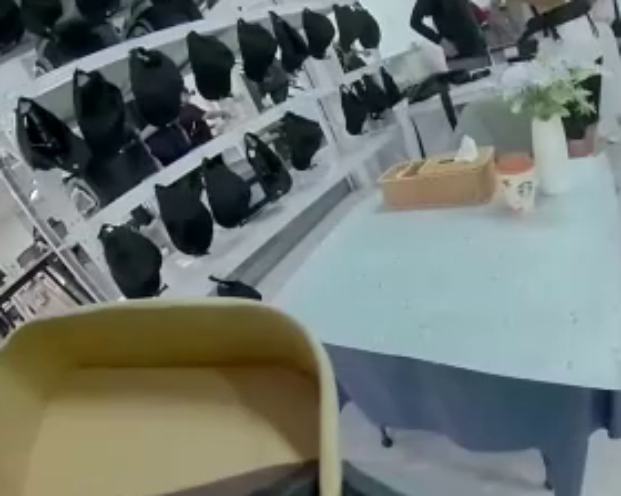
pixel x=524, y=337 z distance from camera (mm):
422
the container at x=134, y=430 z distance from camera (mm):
139
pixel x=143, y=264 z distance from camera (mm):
913
